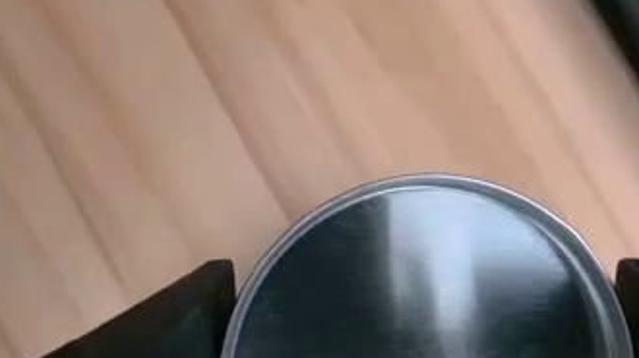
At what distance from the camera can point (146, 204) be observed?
204mm

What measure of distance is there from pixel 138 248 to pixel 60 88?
5.7 centimetres

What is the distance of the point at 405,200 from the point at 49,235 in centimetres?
13.5

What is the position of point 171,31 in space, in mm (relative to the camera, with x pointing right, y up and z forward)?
(-48, 48, 210)

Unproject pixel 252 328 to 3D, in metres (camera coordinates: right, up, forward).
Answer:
(-0.011, -0.025, 0.106)

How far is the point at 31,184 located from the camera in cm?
20.3

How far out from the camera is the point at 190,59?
0.21 metres

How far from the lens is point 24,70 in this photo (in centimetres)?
20.6

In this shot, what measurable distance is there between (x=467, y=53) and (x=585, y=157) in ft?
0.18

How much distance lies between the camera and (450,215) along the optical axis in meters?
0.11

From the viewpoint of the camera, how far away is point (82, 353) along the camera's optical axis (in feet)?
0.24

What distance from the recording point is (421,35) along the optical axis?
8.43 inches

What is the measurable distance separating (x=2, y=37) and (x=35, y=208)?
0.06m

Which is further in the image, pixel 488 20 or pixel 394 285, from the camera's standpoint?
pixel 488 20

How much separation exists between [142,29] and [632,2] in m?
0.17

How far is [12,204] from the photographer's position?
0.20 m

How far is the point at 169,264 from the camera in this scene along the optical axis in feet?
0.67

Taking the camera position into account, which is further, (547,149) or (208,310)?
(547,149)

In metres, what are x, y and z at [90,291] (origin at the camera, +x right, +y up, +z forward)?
(-0.071, -0.035, 0.201)

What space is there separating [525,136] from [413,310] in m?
0.12

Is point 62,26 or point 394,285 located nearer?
point 394,285
